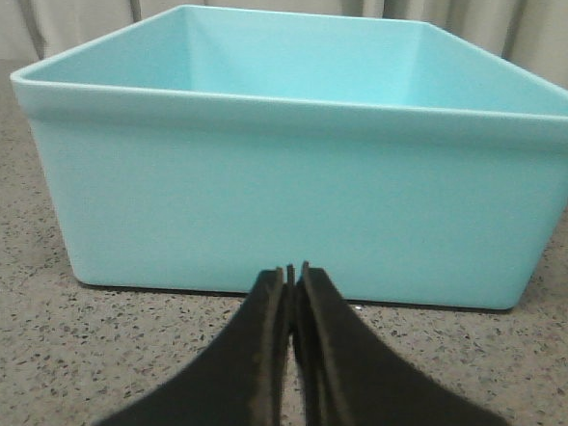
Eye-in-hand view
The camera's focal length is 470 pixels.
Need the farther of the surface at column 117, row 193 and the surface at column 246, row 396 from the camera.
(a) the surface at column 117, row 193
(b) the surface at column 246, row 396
(a) the surface at column 117, row 193
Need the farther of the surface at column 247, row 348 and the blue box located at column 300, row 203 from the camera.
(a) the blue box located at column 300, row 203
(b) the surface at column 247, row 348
(a) the blue box located at column 300, row 203
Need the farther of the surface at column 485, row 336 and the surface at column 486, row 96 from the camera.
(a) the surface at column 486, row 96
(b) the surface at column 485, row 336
(a) the surface at column 486, row 96
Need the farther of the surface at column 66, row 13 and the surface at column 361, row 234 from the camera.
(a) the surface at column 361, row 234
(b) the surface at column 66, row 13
(b) the surface at column 66, row 13
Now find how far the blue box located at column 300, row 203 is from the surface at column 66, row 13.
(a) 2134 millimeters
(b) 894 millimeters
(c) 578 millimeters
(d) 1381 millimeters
(c) 578 millimeters
